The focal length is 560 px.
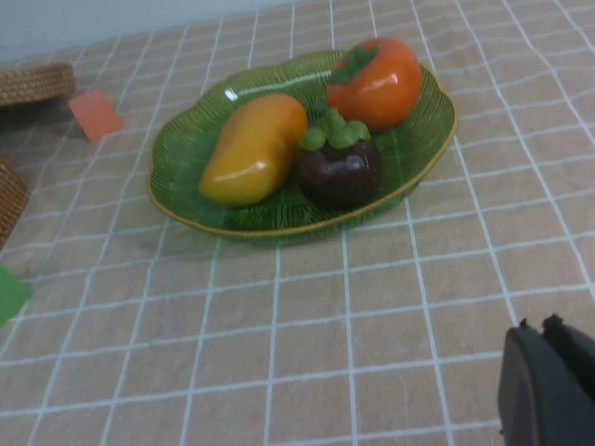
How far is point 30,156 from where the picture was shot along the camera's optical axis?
59.4 centimetres

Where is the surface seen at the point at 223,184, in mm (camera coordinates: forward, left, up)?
(417, 55, 28)

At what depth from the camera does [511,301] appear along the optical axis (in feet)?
1.07

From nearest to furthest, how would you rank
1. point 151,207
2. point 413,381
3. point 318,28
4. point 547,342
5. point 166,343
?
point 547,342 → point 413,381 → point 166,343 → point 151,207 → point 318,28

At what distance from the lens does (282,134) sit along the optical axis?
434 mm

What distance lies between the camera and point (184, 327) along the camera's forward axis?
0.38 metres

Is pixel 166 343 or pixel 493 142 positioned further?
pixel 493 142

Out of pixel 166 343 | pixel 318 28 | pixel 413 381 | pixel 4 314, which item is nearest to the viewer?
pixel 413 381

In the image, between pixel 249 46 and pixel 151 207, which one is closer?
pixel 151 207

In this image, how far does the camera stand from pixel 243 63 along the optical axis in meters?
0.64

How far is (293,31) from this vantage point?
67.2 centimetres

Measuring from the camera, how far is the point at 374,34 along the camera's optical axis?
2.018ft

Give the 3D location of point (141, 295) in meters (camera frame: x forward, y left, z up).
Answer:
(0.406, 0.111, -0.052)

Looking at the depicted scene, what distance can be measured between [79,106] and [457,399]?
46.5 centimetres

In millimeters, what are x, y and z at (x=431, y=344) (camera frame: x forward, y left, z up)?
(320, -77, -70)

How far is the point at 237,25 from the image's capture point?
723mm

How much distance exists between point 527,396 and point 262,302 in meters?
0.30

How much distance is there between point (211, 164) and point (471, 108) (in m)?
0.23

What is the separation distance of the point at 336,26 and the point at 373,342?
440 mm

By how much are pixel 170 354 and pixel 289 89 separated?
0.28m

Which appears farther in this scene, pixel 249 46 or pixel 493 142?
pixel 249 46

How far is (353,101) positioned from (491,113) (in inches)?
4.69

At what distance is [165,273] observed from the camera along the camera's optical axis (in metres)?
0.42
